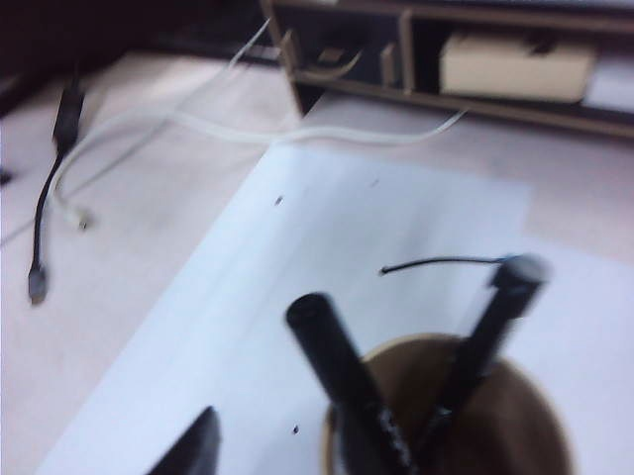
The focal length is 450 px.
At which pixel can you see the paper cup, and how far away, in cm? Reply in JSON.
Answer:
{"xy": [515, 395], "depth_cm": 15.4}

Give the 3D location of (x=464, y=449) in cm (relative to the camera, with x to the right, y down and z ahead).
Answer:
(6.5, 9.9, 20.9)

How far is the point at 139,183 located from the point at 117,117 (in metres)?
0.118

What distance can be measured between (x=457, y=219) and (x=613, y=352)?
11.7 centimetres

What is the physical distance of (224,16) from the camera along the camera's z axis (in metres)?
0.548

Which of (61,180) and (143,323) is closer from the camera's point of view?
(143,323)

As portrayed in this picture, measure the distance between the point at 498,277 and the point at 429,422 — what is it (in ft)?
0.222

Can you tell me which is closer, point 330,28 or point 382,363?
point 382,363

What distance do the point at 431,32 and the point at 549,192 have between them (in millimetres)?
133

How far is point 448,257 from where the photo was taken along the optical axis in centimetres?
28.8

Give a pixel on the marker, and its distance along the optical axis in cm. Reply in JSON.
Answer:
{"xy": [342, 370], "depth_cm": 13.5}

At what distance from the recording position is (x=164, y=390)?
27.0cm

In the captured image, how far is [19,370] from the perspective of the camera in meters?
0.298

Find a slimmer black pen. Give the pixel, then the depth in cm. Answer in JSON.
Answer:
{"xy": [490, 321], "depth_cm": 13.7}

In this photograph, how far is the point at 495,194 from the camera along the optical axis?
31.2 cm

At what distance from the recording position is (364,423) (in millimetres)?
144

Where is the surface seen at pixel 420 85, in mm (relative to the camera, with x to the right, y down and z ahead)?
(70, -108, 324)

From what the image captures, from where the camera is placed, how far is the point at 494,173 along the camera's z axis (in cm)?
32.4

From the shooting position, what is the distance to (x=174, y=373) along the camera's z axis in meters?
0.276

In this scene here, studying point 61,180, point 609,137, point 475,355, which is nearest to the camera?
point 475,355
